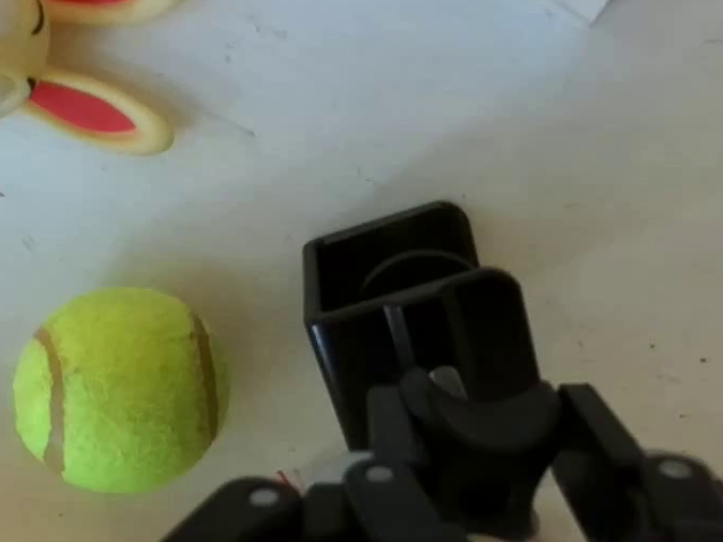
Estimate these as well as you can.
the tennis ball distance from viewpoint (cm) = 21.0
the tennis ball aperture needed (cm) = 5.9
